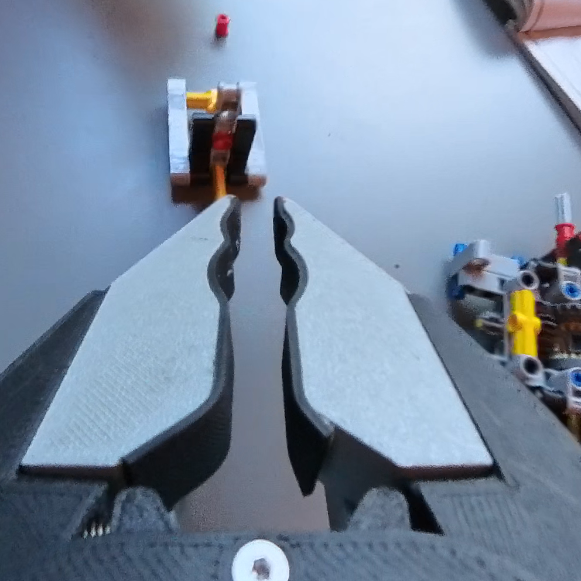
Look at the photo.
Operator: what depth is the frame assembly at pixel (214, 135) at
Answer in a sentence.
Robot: From the lens, the frame assembly at pixel (214, 135) is about 17.4 cm away.
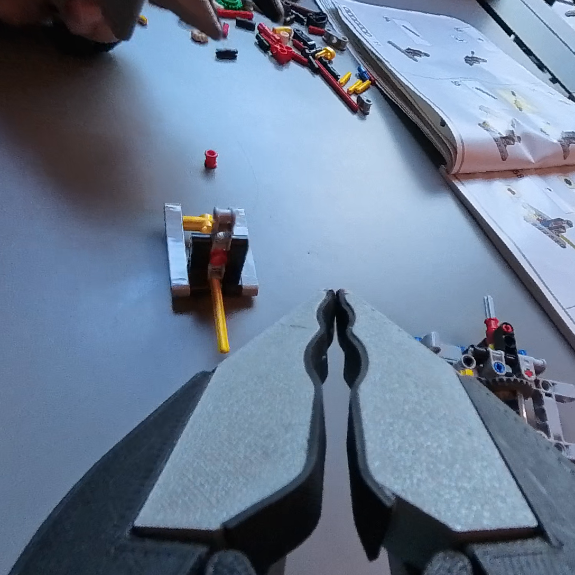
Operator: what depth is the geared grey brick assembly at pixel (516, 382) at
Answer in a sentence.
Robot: From the lens, the geared grey brick assembly at pixel (516, 382) is about 18.2 cm away.
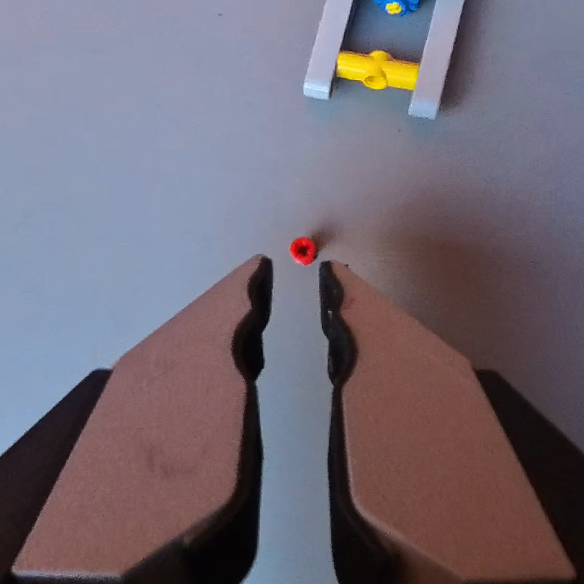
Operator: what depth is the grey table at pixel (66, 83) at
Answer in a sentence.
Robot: From the lens, the grey table at pixel (66, 83) is about 18.9 cm away.
